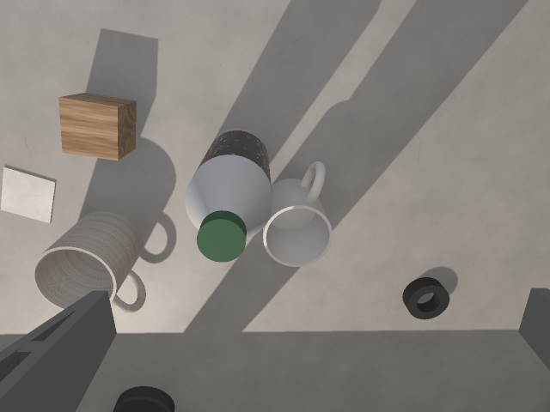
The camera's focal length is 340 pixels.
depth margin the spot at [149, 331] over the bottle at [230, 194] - 9.9 inches.
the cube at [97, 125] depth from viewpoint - 12.6 inches.
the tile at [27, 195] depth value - 15.6 inches.
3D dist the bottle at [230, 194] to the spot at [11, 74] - 11.6 inches.
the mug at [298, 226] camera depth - 16.7 inches.
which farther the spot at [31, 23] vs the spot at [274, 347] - The spot at [274, 347].
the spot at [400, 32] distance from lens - 13.7 inches.
